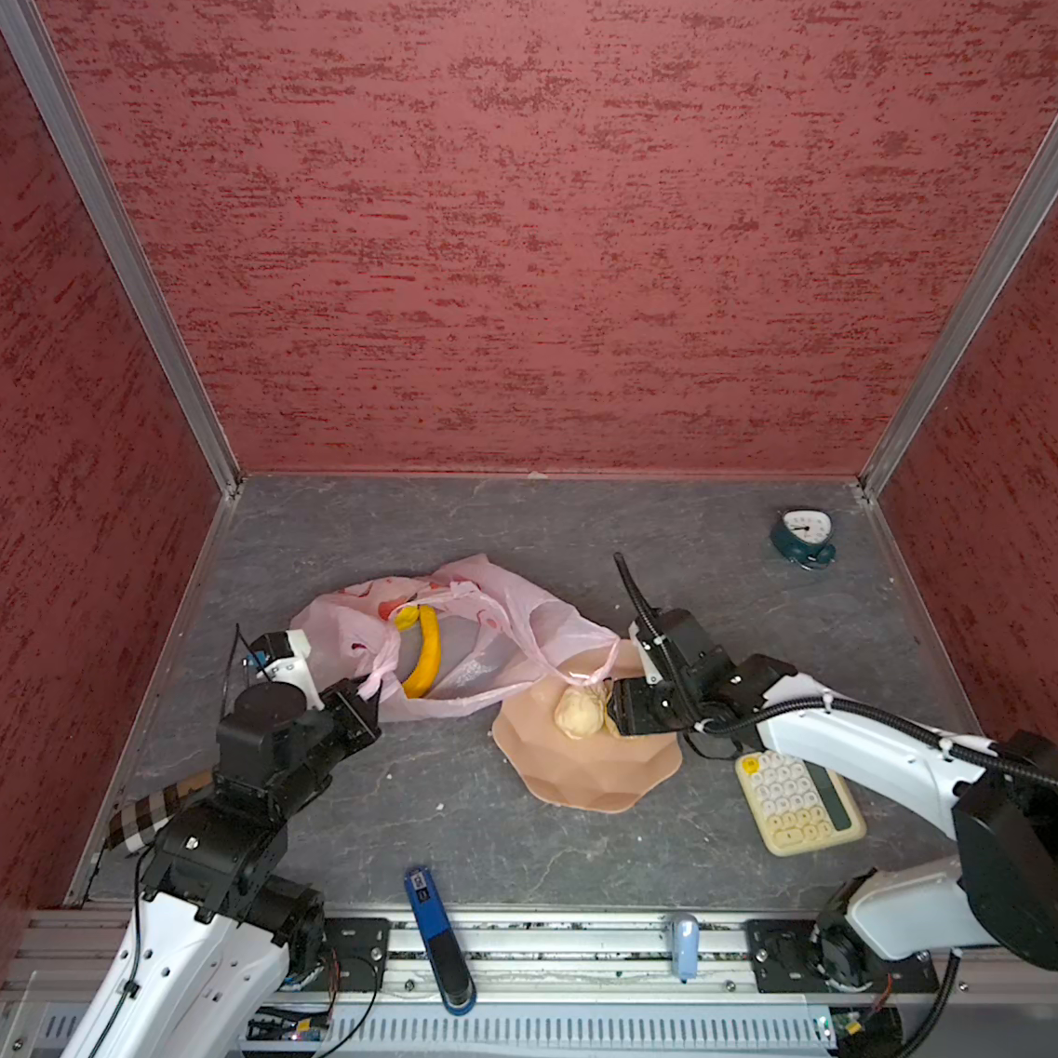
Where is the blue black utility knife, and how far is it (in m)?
(455, 986), 0.694 m
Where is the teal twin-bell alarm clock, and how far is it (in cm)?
(803, 537), 110.1 cm
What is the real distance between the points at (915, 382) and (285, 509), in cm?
107.9
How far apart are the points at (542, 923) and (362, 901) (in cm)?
21.4
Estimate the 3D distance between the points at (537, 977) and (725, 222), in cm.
95.6
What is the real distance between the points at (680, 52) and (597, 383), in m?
0.460
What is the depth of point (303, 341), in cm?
105.0
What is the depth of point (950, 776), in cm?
46.7
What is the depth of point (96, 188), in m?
0.853
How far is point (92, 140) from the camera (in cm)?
82.9
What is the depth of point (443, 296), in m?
0.985
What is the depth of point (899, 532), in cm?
121.2
